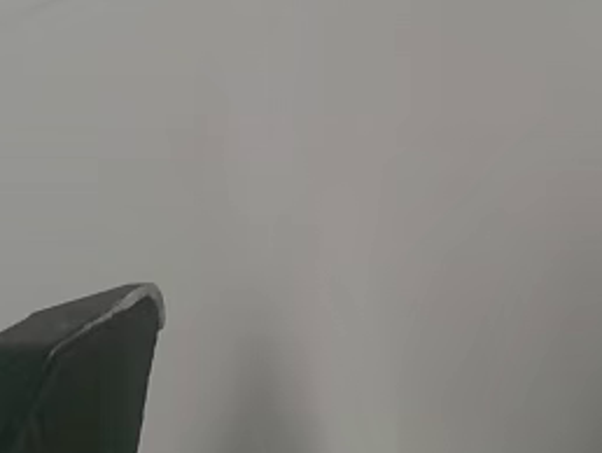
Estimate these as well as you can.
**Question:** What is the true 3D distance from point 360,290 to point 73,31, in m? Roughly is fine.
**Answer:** Around 0.07 meters

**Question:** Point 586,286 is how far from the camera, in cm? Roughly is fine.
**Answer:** Around 12 centimeters

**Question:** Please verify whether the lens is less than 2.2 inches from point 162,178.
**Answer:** No

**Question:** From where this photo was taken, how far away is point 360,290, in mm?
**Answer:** Around 126 millimeters

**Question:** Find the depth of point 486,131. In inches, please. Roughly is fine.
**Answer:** Around 5 inches

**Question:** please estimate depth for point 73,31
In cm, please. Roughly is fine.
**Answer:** Around 16 centimeters

